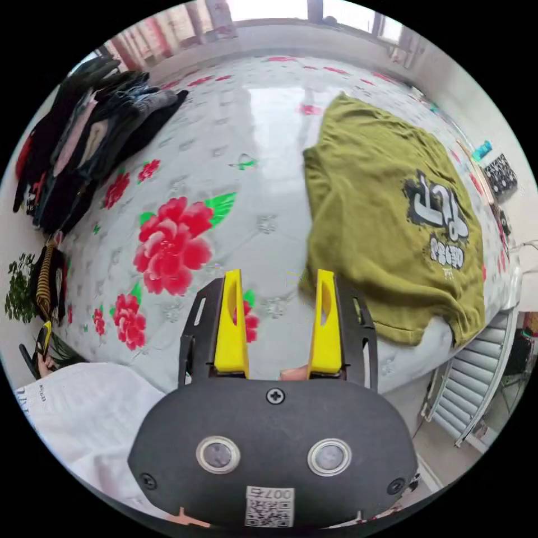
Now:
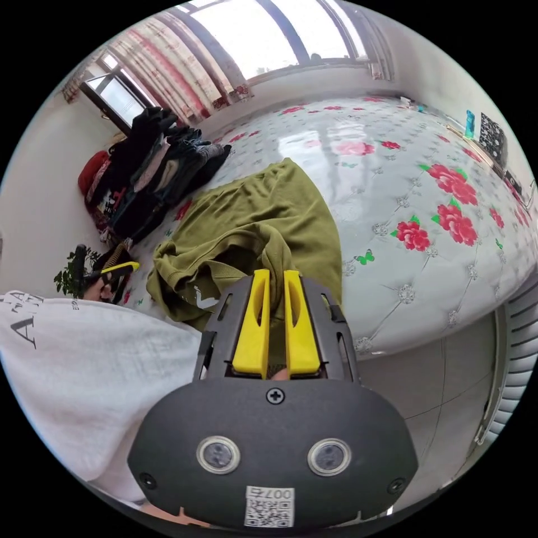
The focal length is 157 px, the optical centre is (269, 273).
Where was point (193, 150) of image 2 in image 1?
[129, 104]
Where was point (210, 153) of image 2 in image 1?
[154, 104]
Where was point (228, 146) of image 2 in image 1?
[185, 92]
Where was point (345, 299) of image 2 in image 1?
hidden
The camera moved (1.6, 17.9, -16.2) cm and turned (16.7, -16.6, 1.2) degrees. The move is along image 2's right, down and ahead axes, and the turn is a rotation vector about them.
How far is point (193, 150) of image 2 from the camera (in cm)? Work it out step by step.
Same point in image 1: (129, 104)
Lens distortion: too large to triangulate
Depth by eye: about 57.2 cm
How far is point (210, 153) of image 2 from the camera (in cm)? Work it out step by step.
Same point in image 1: (154, 104)
Lens distortion: too large to triangulate
Depth by eye: about 65.0 cm
